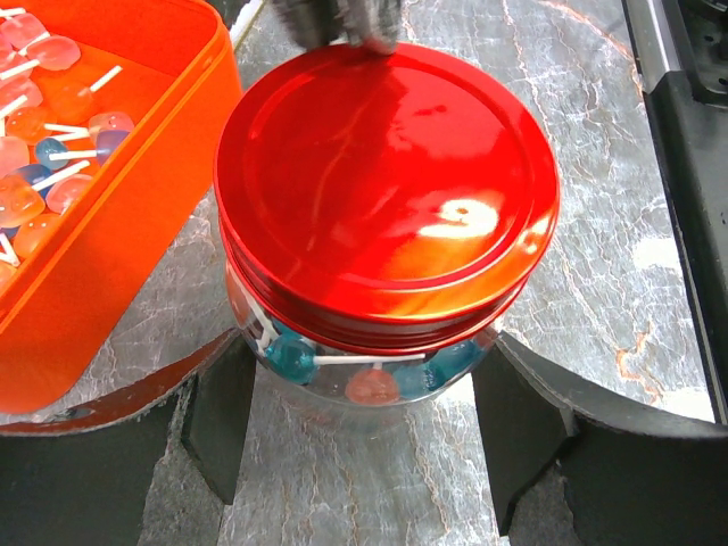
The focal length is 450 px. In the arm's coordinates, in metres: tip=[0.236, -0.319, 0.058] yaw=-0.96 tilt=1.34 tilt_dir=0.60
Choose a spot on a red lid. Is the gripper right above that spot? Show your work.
Red lid: pixel (387, 188)
Spot straight below the gripper: (365, 330)
Error right in the image ≈ 0.002 m
Error up in the image ≈ -0.003 m
Image right, in the arm's axes = (cos(yaw), sin(yaw)) = (cos(-0.96), sin(-0.96)) = (0.574, -0.819)
Image up, in the arm's axes = (-sin(yaw), cos(yaw)) = (0.819, 0.574)
Move = error right · image right + error up · image up = 0.002 · (0.574, -0.819) + (-0.003) · (0.819, 0.574) = (-0.001, -0.003) m
New position = tip + move = (0.236, -0.319) + (-0.001, -0.003) = (0.235, -0.322) m
Distance to move = √((-0.001)² + (-0.003)²) = 0.003 m
Lined up (within 0.02 m)? 0.003 < 0.02, so yes
